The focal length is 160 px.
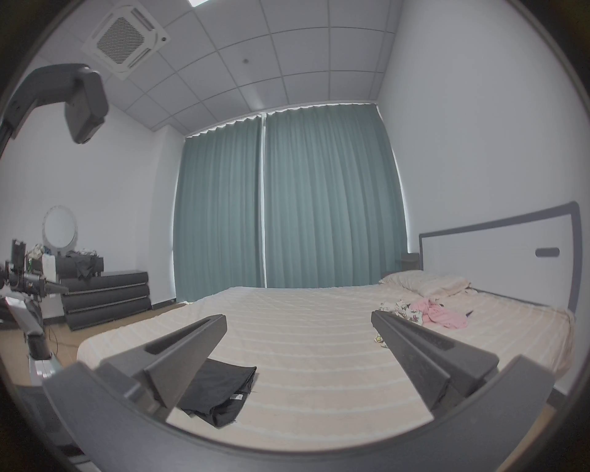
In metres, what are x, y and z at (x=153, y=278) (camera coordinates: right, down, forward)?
(-1.974, 0.588, 1.733)

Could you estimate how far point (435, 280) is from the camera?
865mm

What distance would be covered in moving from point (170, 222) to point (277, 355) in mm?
2591

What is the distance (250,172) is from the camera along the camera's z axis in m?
2.065

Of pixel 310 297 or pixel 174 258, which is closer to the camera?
pixel 310 297

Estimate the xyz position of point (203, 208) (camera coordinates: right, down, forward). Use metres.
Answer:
(-1.333, -0.417, 2.142)

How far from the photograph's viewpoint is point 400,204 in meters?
1.728

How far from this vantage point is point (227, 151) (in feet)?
7.078

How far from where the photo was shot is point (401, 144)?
152.8cm

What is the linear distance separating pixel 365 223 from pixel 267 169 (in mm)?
1429

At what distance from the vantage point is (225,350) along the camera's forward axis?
49.8 cm

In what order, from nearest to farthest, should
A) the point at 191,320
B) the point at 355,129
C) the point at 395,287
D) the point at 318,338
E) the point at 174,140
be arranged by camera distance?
1. the point at 318,338
2. the point at 191,320
3. the point at 395,287
4. the point at 355,129
5. the point at 174,140

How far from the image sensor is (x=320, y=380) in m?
0.354

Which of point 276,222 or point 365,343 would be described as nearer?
point 365,343

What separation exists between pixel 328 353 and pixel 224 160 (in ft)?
8.428

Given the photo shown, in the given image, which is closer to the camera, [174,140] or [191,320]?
[191,320]

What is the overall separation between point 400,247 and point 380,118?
6.138 ft

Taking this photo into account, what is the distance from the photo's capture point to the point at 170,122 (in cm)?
186.3

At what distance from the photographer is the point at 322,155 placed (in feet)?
6.362

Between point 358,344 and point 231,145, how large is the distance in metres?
2.728

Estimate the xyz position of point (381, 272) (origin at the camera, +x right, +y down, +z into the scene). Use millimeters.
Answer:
(1062, 431, 1758)

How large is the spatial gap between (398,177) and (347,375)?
2167mm

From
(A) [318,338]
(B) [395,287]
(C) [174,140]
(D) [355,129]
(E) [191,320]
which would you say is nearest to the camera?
(A) [318,338]
